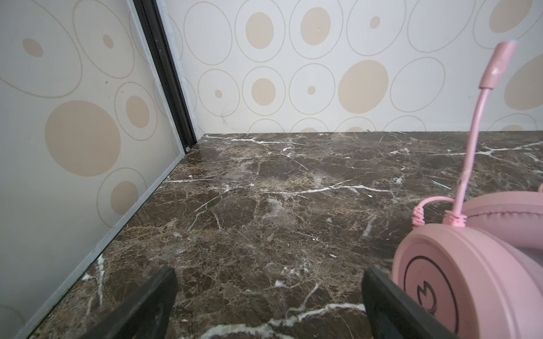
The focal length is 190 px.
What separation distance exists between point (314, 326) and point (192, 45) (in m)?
0.50

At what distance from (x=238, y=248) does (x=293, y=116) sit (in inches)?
13.20

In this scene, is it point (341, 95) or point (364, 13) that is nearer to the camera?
point (364, 13)

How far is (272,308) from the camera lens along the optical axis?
0.598ft

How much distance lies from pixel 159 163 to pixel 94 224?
17.0 centimetres

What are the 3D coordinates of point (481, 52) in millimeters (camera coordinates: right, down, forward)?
(411, -212, 367)

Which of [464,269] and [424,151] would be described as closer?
[464,269]

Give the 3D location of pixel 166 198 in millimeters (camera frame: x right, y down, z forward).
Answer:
(-172, 44, 319)

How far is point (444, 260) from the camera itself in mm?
121

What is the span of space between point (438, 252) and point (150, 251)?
0.953ft

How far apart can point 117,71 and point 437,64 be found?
61.3 cm

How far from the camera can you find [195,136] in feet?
1.74

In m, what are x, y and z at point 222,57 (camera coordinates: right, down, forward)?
(-0.103, -0.234, 0.422)

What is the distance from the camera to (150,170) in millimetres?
412

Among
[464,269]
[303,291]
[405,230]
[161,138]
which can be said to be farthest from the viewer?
[161,138]

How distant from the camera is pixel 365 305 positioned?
88 mm

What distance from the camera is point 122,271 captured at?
0.725 feet

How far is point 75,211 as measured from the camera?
271mm

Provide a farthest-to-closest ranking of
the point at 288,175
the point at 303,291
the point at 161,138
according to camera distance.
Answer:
the point at 161,138 → the point at 288,175 → the point at 303,291

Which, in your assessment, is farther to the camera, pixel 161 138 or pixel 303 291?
pixel 161 138

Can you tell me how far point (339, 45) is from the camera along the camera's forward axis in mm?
388

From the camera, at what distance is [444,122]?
44.0cm

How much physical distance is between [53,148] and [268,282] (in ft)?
1.03
